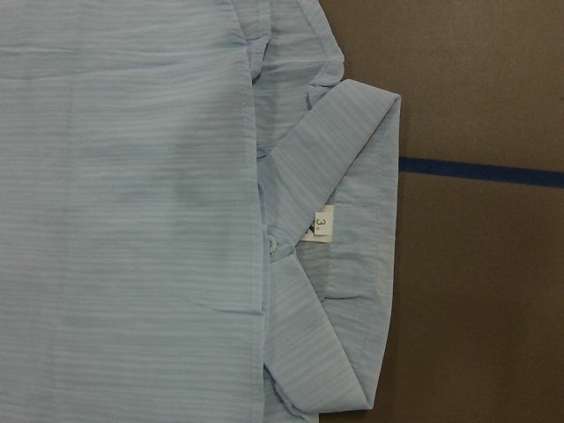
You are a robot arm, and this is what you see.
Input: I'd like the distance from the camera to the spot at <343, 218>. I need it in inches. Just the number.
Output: 10.6
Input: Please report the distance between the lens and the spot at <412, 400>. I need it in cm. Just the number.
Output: 25.4
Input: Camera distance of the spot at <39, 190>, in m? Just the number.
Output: 0.311
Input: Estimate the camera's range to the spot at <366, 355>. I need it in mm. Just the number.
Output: 259
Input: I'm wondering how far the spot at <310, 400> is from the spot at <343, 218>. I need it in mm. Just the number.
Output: 118
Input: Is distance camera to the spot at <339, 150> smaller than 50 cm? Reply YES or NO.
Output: YES
